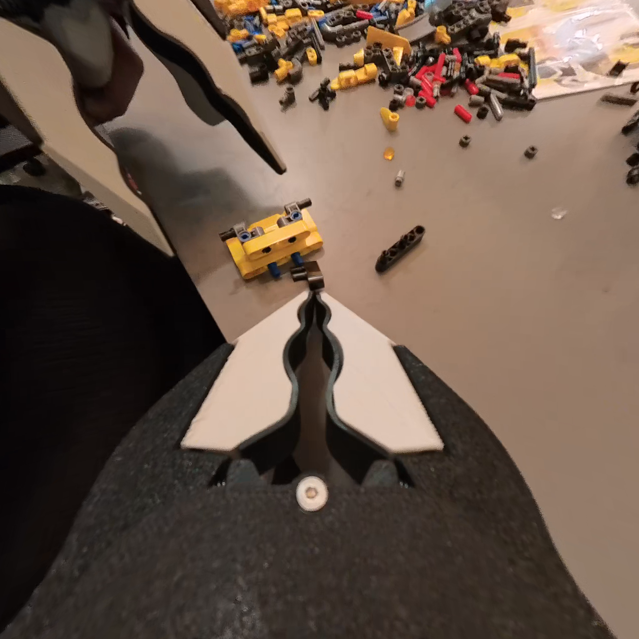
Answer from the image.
Input: How far does the printed sheet at <585, 45> lie from the point of view of this shot (centimeters)? Just the number.
Output: 23.1
Input: From this vantage point, how far off is the point at <2, 435> (centimeters)? Just the number.
Output: 13.2
Input: Depth reading at the black beam at <400, 247> (centimeters)? Just the number.
Output: 16.9
